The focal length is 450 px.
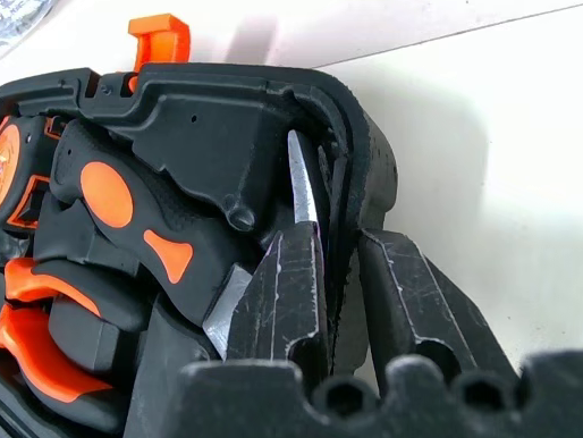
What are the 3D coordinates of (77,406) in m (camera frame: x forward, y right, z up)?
(0.153, -0.073, -0.064)

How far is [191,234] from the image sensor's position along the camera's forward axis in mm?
133

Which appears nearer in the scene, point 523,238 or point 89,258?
point 523,238

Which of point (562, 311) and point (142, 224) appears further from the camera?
point (142, 224)

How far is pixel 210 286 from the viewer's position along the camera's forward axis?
0.415ft

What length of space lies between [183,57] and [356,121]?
108 mm

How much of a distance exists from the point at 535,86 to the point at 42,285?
19.3cm

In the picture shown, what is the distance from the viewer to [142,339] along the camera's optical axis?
0.154 m

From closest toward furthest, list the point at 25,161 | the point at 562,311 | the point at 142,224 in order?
the point at 562,311 → the point at 142,224 → the point at 25,161

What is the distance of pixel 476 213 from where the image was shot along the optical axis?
13.4 centimetres

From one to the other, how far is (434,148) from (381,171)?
46mm

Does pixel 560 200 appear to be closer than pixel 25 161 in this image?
Yes

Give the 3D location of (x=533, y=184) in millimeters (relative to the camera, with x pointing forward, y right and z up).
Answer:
(128, 71, 10)

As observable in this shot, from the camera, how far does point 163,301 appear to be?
0.466ft

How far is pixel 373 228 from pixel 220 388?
6.8 centimetres

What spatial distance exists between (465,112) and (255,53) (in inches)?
4.34

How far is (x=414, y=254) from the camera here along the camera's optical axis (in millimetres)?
82

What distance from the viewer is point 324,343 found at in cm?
6.2

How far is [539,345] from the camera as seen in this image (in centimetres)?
11.5

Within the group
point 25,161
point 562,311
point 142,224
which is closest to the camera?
point 562,311

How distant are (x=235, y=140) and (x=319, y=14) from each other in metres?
0.101

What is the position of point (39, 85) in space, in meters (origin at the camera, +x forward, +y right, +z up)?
(0.206, -0.114, 0.060)

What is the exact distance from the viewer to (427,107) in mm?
154
